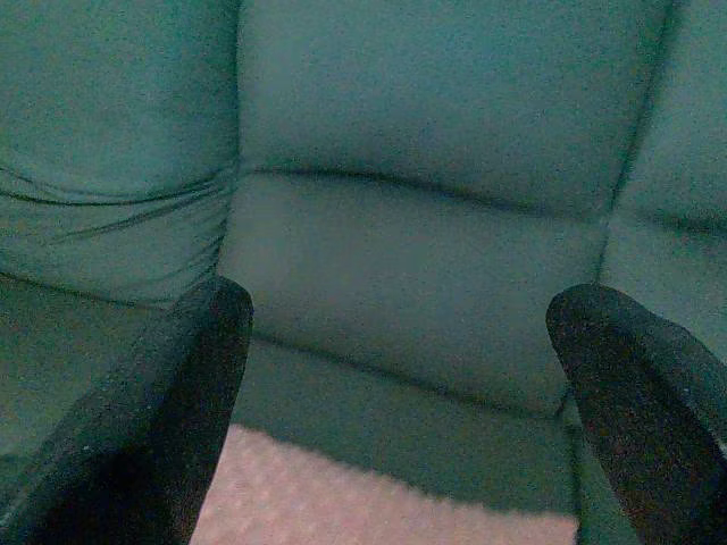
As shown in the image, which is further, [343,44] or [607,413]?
[343,44]

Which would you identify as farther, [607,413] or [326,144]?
[326,144]

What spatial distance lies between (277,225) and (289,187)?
0.159ft

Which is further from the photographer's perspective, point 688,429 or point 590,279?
point 590,279

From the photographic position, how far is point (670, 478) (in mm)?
65

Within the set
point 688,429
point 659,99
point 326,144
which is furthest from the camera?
point 326,144

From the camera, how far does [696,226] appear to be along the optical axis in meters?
0.47

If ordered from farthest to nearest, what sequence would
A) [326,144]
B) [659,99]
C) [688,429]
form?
[326,144] → [659,99] → [688,429]

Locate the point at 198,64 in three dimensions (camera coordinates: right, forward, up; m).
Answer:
(-0.206, 0.570, 0.254)

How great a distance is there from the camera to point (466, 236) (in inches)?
20.31

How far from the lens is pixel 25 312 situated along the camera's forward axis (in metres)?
0.58

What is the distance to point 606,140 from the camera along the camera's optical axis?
0.47 meters

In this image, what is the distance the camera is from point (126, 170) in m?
0.60

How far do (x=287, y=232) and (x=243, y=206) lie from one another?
0.07 metres

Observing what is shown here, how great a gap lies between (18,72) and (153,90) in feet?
0.57

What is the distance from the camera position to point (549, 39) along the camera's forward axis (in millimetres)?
444

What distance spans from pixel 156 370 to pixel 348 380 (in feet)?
1.55

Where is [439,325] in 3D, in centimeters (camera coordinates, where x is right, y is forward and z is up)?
(8.6, 52.8, -6.6)

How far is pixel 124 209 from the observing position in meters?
0.61

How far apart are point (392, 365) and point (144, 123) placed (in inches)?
17.10

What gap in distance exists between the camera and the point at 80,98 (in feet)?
1.87

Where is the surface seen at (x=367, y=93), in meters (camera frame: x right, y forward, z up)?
(0.004, 0.509, 0.193)

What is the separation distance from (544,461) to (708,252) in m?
0.26
